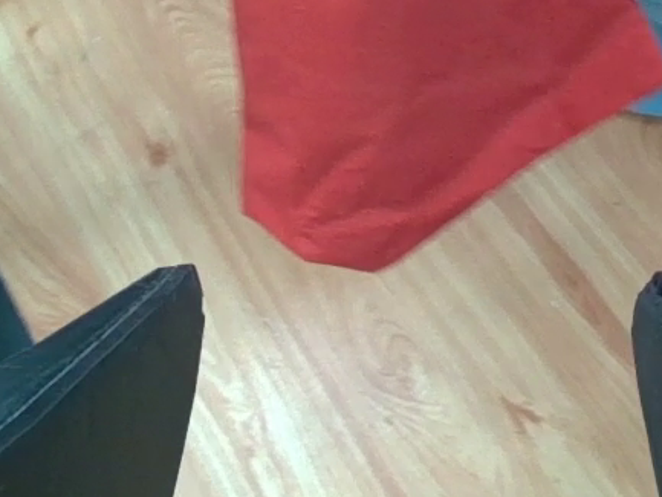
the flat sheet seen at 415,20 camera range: 20 centimetres.
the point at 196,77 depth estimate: 61 centimetres.
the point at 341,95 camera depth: 21 centimetres.
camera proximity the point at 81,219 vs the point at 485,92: The point at 485,92.
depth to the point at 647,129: 53 centimetres.
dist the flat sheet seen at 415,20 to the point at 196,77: 43 centimetres.
